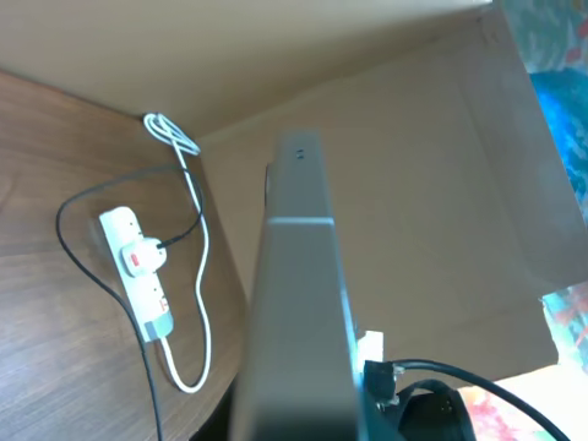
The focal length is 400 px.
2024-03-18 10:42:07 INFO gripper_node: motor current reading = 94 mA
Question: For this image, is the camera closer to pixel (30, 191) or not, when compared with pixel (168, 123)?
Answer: Yes.

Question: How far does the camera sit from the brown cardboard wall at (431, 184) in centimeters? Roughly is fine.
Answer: 87

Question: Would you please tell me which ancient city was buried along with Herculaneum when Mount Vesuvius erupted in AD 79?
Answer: The city of Pompeii was buried in that eruption.

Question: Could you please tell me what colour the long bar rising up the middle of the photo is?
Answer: Mostly grey.

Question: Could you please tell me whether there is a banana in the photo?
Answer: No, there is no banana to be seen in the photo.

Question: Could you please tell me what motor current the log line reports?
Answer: The log line reports a motor current of 94 mA.

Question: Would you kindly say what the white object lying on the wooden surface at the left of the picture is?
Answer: It is a power strip with a plug in it and a cord coiled at its far end.

